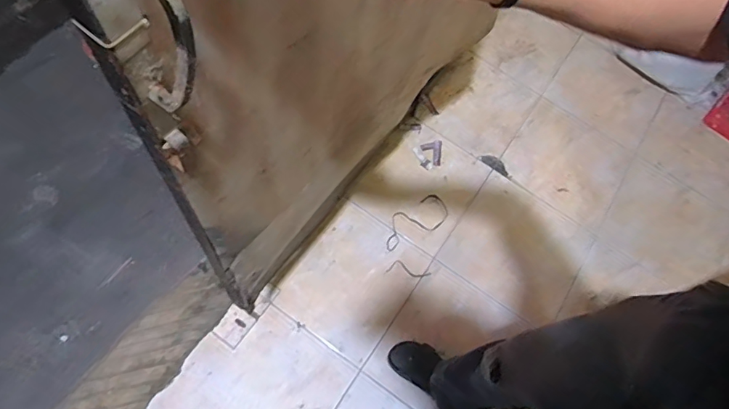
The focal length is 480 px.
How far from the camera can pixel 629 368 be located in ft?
1.865

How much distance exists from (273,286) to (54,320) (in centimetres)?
60.5

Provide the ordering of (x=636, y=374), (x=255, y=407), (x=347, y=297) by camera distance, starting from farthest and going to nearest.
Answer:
(x=347, y=297) → (x=255, y=407) → (x=636, y=374)

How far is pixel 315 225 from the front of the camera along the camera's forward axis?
1423mm

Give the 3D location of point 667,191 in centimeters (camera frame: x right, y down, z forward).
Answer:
(105.5, -4.7, 165.7)

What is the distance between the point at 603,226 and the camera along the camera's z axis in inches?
63.44

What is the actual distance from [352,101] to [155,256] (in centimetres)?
86.0

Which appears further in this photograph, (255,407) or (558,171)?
(558,171)

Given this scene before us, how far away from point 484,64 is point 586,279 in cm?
84.9

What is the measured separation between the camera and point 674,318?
1.817 feet

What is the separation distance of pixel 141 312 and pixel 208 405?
0.341 meters

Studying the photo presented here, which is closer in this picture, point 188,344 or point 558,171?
point 188,344

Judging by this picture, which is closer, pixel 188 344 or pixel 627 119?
pixel 188 344

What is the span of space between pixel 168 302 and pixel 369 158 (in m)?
0.746

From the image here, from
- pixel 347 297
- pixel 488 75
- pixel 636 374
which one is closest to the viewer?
pixel 636 374

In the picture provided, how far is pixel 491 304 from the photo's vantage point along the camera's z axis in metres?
1.431

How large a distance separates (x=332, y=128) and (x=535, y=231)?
957 millimetres

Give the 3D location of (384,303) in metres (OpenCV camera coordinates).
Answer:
(0.058, 0.289, 1.390)

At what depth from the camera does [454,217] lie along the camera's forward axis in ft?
5.034

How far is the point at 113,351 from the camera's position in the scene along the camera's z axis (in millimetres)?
1309

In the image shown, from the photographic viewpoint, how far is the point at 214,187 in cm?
63.4

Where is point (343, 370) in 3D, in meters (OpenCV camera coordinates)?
(-0.058, 0.451, 1.296)

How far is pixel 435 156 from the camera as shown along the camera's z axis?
160.9cm
